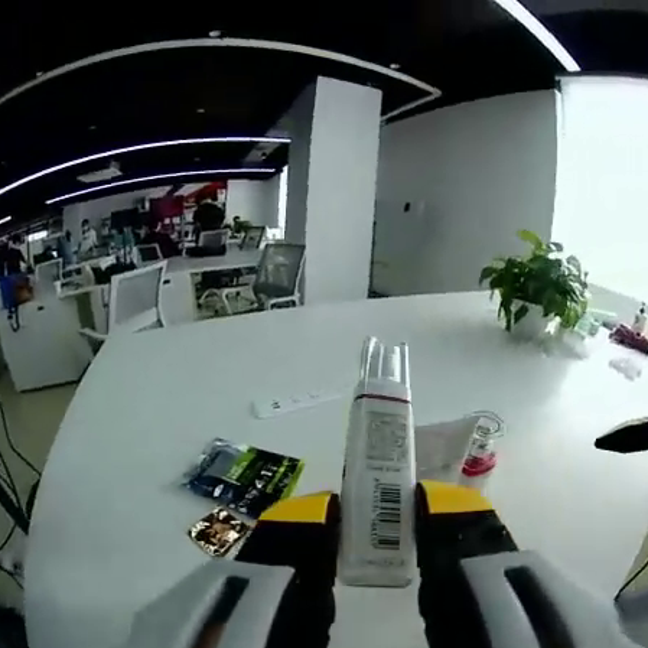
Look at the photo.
> Give the depth of the round white table located at x=163, y=433 relative to the camera.
a: 42.2 centimeters
b: 26.3 centimeters
c: 10.2 centimeters
d: 16.4 centimeters
a
> If I'm looking through this camera, how far away is the potted plant located at x=534, y=286?
a: 246.3 centimeters
b: 144.4 centimeters
c: 84.6 centimeters
c
> What's the minimum gripper opening that fits around the pump bottle located at x=378, y=469?
a: 2.7 centimeters
b: 12.7 centimeters
c: 5.9 centimeters
d: 27.5 centimeters
a
> Which is closer to where the photo was taken from, the shiny gold packet located at x=220, y=528 or the white power strip located at x=300, y=401?
a: the white power strip
b: the shiny gold packet
b
